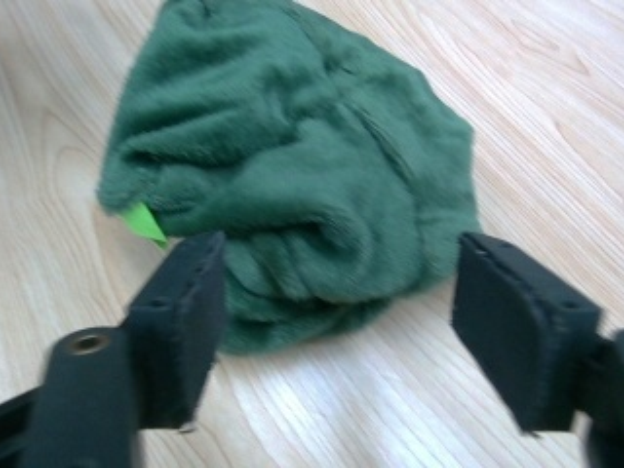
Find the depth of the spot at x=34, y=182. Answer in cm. ~19.8 cm
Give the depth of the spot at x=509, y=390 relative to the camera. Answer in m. ~0.078 m
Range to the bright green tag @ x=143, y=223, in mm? ~147 mm
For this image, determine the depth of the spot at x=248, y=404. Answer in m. ~0.157 m
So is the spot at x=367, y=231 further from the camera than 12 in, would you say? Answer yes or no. no
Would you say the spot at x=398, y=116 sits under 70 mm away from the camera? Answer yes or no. no
